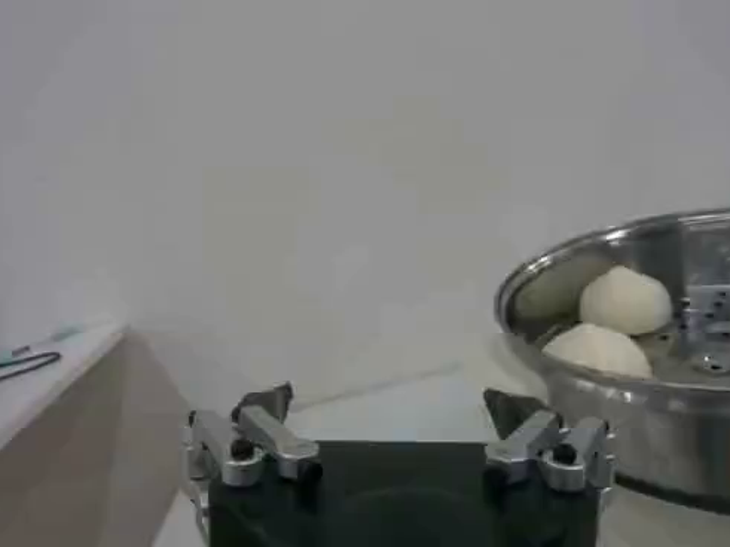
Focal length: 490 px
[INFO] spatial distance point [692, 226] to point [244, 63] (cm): 54.8
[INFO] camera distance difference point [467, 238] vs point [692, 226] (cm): 24.6
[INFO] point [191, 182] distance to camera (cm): 68.7
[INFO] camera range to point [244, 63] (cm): 64.1
